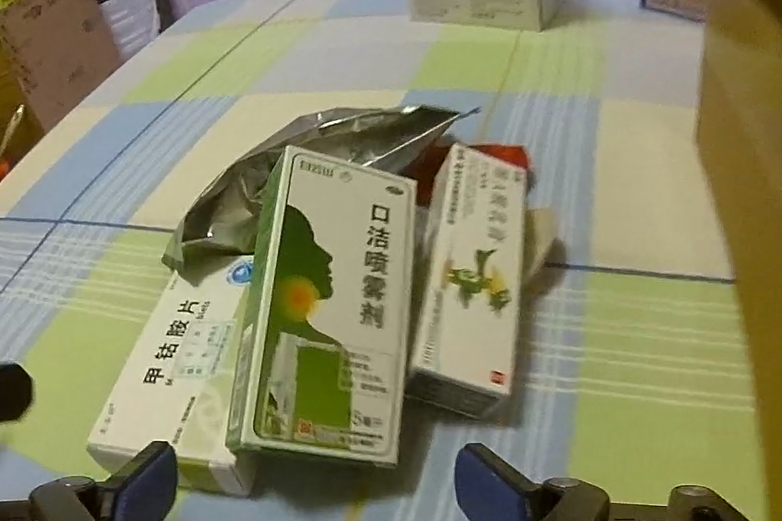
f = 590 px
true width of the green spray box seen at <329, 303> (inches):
2.3
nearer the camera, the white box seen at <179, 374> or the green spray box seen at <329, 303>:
green spray box
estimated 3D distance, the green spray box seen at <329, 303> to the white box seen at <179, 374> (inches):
3.1
